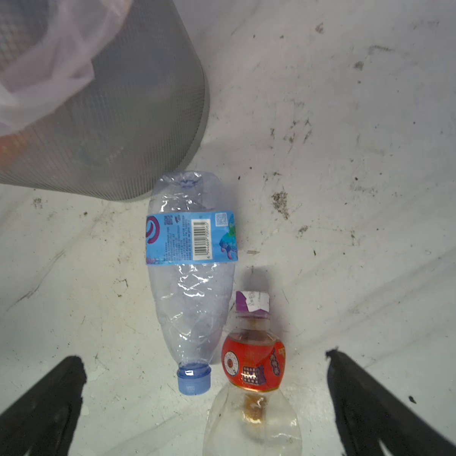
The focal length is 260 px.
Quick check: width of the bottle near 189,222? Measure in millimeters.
The bottle near 189,222 is approximately 79 mm in width.
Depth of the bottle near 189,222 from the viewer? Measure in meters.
Measured from the camera, the bottle near 189,222 is 0.246 m away.
